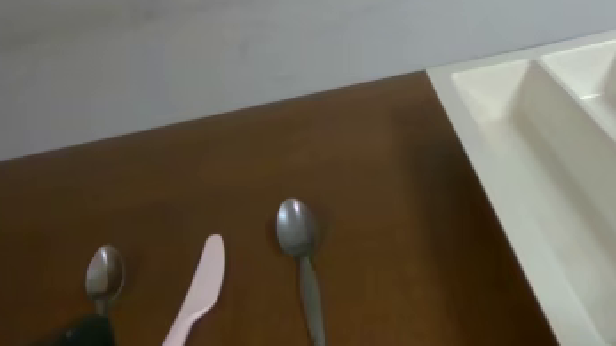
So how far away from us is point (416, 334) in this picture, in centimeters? 31.6
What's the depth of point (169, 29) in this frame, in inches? 23.7
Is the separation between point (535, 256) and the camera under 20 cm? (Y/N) N
